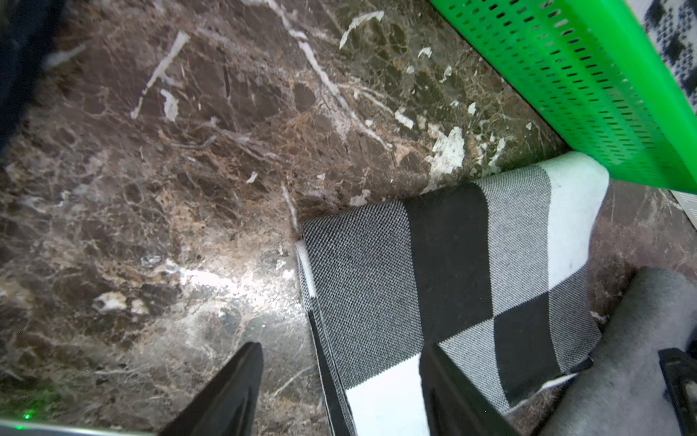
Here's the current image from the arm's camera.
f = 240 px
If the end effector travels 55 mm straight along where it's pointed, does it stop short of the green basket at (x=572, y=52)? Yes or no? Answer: yes
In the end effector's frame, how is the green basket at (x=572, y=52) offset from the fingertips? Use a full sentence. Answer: The TCP reaches the green basket at (x=572, y=52) after a tool-frame translation of 5.7 in to the right, 4.2 in up and 4.6 in forward.
